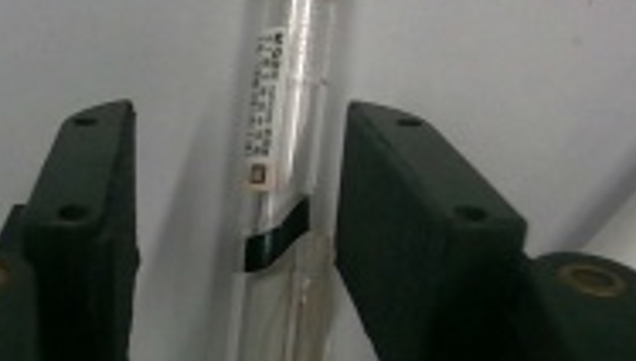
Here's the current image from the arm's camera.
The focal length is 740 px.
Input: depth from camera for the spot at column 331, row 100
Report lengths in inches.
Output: 4.8 inches
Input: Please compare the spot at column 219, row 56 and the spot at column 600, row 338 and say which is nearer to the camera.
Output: The spot at column 600, row 338
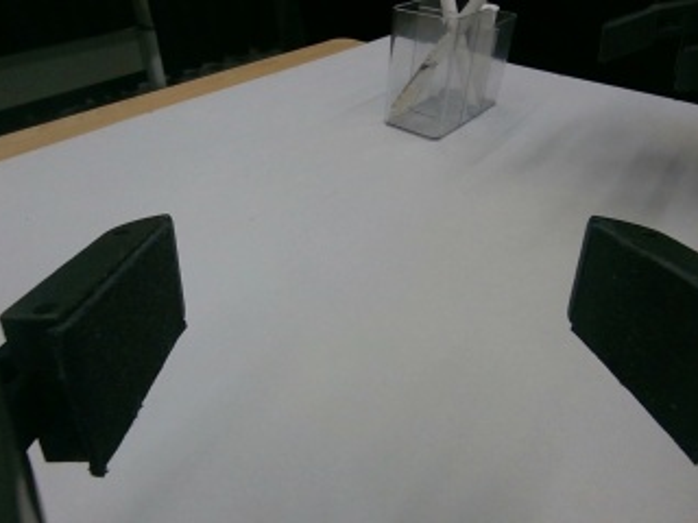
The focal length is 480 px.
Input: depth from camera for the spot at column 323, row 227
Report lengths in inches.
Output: 12.7 inches
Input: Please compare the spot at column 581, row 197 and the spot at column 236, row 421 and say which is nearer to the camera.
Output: The spot at column 236, row 421
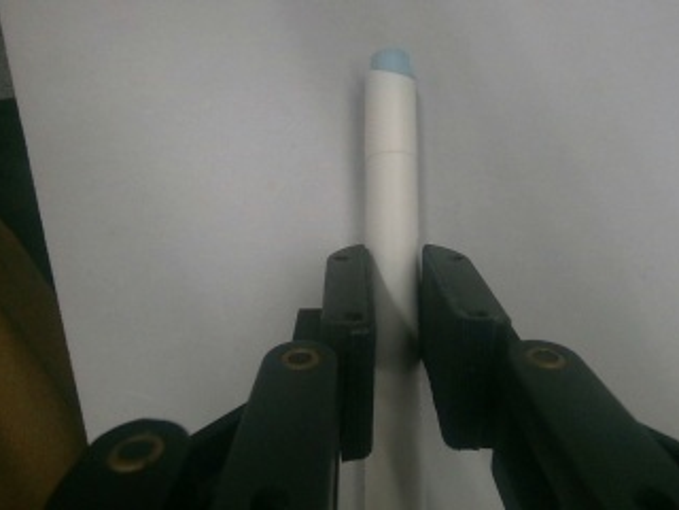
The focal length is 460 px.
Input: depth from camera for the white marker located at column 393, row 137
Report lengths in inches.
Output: 3.6 inches
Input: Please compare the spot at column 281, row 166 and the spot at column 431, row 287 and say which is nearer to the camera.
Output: The spot at column 431, row 287
